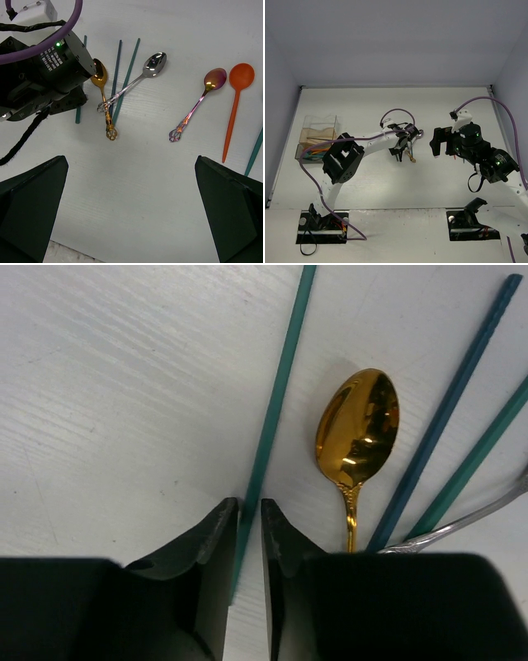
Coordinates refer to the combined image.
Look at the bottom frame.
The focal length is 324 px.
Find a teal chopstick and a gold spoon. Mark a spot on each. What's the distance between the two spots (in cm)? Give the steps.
Teal chopstick: at (276, 405), depth ≈ 13.4 cm
Gold spoon: at (359, 426), depth ≈ 11.9 cm
Offset in the image plane ≈ 3.2 cm
Depth offset = 13.4 - 11.9 = 1.5 cm
Straight-line distance = √(offset in the image plane² + depth offset²) = √(3.2² + 1.5²) = 3.5 cm
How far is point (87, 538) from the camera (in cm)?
15.1
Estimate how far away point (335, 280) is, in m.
0.119
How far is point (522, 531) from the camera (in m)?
0.161
